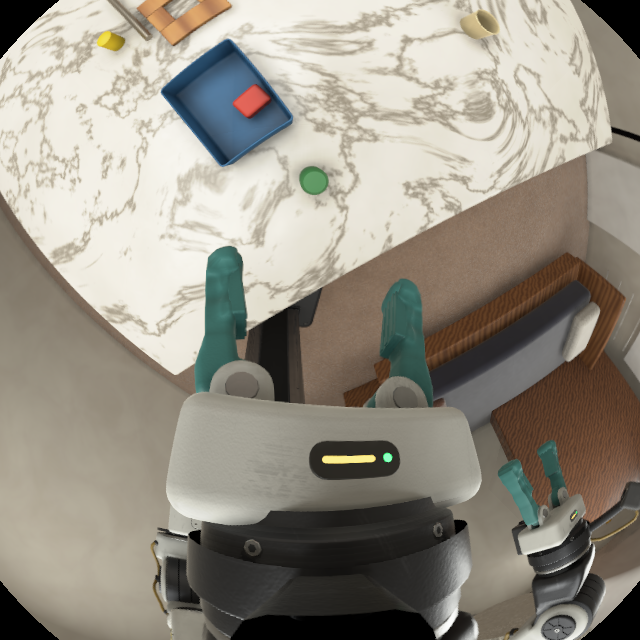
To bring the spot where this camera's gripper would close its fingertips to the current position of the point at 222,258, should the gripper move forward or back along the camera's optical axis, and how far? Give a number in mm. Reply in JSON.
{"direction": "back", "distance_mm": 25}

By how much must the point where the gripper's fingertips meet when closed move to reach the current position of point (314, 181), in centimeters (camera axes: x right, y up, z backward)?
(-0.7, 18.7, -21.3)

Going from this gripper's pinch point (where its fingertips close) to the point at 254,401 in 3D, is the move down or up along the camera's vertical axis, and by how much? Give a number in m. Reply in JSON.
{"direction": "down", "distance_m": 0.038}

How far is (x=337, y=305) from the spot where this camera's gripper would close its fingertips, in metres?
1.42

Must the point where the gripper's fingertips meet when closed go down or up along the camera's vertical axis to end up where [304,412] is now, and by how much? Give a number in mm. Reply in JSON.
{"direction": "down", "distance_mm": 40}

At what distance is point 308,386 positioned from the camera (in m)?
2.04

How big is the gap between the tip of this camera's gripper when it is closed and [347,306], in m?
1.44

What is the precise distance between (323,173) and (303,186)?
0.120 feet

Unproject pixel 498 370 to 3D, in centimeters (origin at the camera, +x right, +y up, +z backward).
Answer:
(123.7, -35.0, -139.2)

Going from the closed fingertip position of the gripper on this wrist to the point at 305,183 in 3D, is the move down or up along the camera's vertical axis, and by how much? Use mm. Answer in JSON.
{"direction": "up", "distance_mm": 184}

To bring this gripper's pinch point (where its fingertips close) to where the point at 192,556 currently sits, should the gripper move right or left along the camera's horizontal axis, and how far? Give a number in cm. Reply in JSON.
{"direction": "left", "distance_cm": 2.3}

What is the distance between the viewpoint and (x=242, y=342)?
1650 mm

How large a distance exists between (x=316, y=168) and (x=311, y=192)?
39mm

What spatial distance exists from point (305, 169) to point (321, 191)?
0.05m

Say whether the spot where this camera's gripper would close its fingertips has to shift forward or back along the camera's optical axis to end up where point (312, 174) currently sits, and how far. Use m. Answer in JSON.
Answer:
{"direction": "forward", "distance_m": 0.206}

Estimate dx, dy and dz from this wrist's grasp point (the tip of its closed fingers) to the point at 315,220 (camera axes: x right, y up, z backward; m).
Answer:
(-0.007, 0.162, -0.311)

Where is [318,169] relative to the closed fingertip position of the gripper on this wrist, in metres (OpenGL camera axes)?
(-0.001, 0.205, -0.205)

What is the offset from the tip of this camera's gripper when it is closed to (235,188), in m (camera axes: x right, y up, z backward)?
(-0.146, 0.209, -0.254)

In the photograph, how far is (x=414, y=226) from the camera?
1.493 feet

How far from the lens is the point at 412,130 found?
331mm
